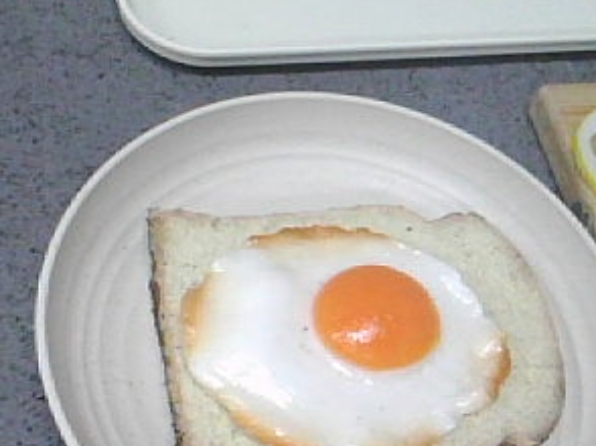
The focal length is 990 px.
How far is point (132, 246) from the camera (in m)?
0.344
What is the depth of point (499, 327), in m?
0.334
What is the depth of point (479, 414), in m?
0.317
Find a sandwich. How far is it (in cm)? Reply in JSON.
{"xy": [353, 353], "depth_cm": 31.3}
